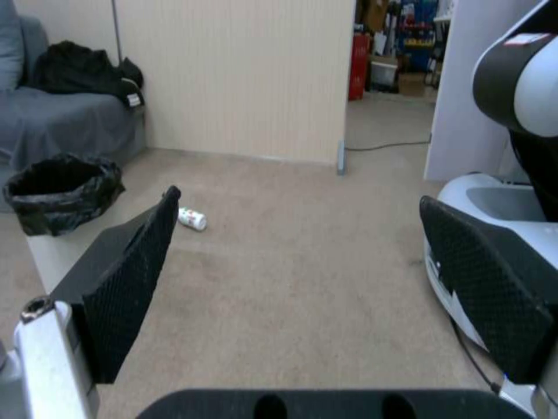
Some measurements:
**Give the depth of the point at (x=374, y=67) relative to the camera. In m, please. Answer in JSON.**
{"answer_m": 3.788}

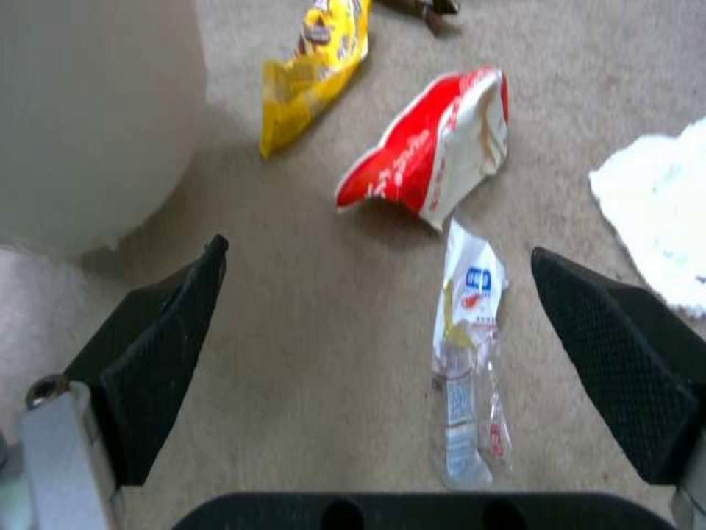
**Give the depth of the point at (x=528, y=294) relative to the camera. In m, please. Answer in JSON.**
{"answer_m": 0.254}

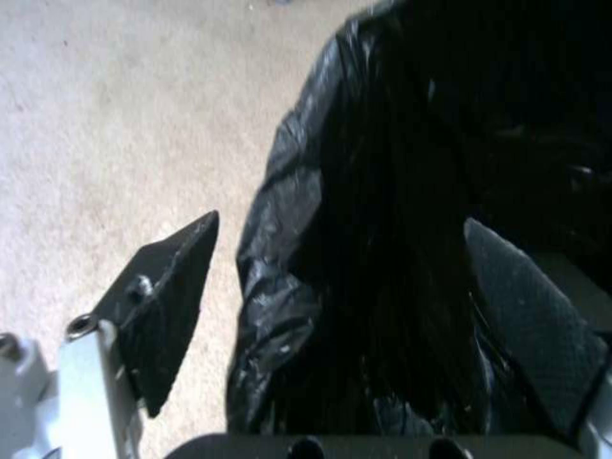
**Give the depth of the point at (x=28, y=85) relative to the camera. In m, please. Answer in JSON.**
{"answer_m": 0.566}

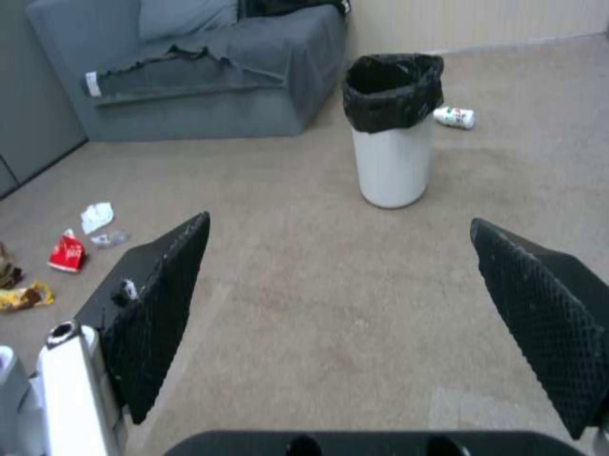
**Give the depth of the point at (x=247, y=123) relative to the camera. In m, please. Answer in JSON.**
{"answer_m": 1.362}

